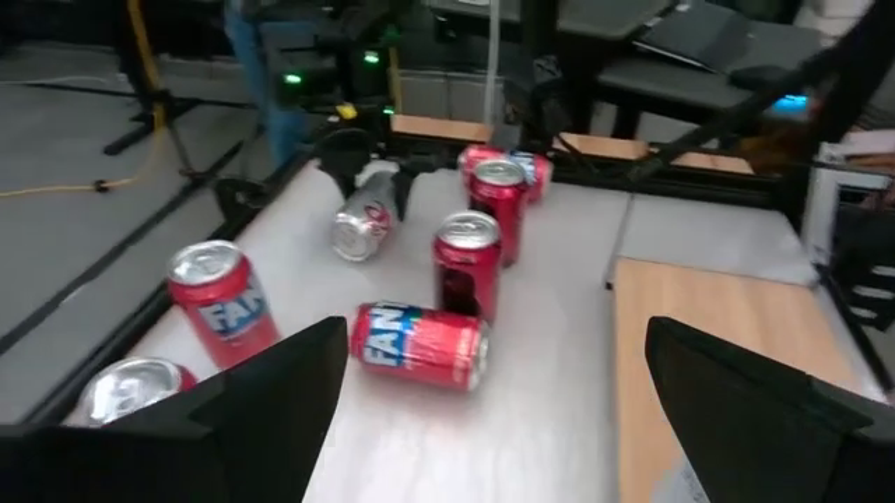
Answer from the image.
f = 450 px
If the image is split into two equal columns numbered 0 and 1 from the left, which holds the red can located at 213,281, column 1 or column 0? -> Column 0
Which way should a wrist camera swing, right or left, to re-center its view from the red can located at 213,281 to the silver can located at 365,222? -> Right
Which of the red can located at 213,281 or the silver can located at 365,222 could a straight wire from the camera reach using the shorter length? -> The red can
